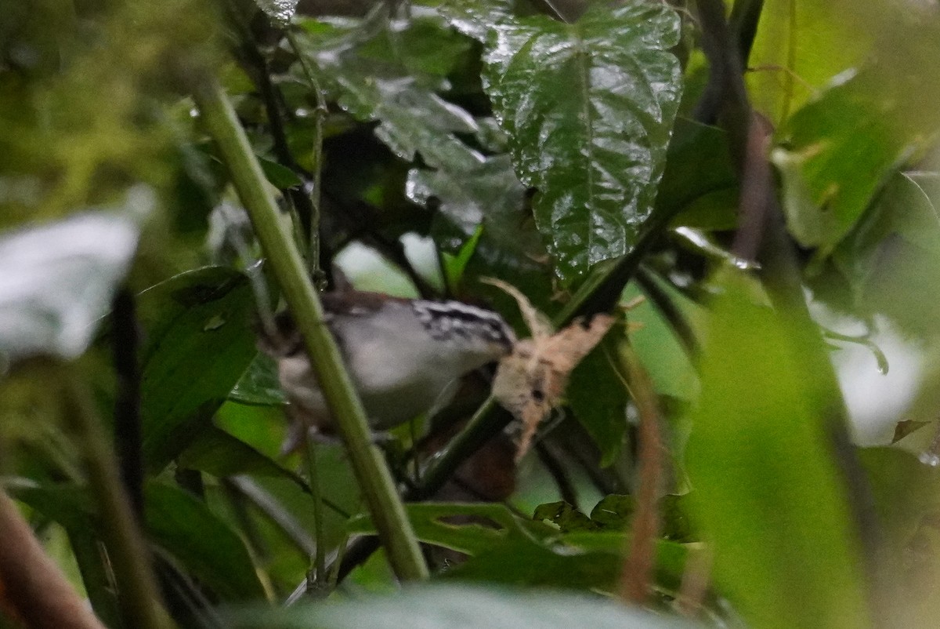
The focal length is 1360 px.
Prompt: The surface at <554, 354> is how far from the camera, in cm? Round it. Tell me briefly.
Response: The range from the camera to the surface at <554, 354> is 48cm.

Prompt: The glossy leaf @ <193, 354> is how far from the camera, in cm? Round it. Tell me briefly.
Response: The range from the camera to the glossy leaf @ <193, 354> is 49cm.

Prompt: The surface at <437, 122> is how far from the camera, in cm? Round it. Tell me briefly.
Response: The range from the camera to the surface at <437, 122> is 60cm.

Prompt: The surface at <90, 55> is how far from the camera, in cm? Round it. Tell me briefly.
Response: The range from the camera to the surface at <90, 55> is 40cm.

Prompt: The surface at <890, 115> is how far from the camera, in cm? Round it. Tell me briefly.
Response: The range from the camera to the surface at <890, 115> is 51cm.

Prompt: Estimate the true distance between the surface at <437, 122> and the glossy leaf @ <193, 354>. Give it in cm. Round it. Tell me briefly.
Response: Straight-line distance, the surface at <437, 122> to the glossy leaf @ <193, 354>: 17cm.

